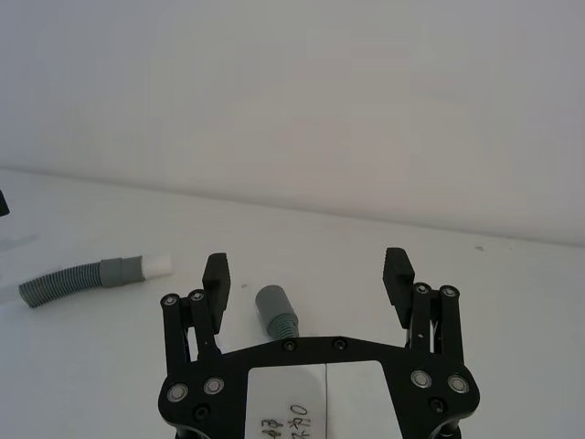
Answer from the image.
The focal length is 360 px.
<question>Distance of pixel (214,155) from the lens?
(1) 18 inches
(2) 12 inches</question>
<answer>1</answer>
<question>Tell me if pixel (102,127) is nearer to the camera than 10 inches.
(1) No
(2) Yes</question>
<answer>1</answer>
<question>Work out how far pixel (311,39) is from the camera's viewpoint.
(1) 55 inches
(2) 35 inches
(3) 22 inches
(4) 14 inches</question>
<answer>4</answer>
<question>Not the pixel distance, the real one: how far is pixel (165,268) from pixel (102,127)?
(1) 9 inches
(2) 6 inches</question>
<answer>1</answer>
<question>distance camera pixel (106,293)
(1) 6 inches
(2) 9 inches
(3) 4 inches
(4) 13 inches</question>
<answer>4</answer>
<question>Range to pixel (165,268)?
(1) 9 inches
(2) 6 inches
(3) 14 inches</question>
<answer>3</answer>
